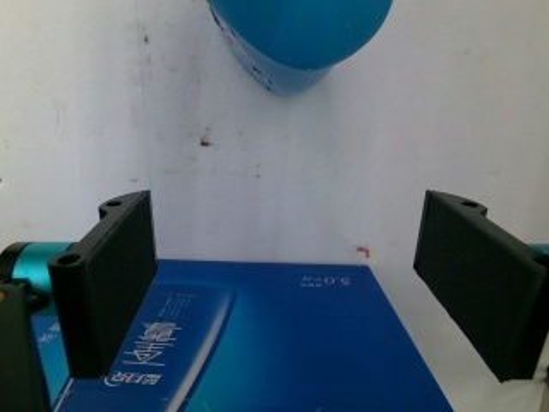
Which lies at the greater depth: the blue bottle at pixel [299, 40] or the white counter at pixel [62, 129]? Answer in JSON.
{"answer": "white counter"}

distance from camera to the spot at pixel [470, 175]? Measure in mm. Answer in JSON.
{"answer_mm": 261}

Give me the depth of the spot at pixel [482, 284]. Measure in mm. Answer in JSON.
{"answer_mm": 84}

Depth reading at the spot at pixel [433, 124]? Measure in mm. Answer in JSON.
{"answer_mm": 252}

the depth at the blue box at pixel [277, 342]? Measure in mm. Answer in JSON.
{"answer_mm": 177}

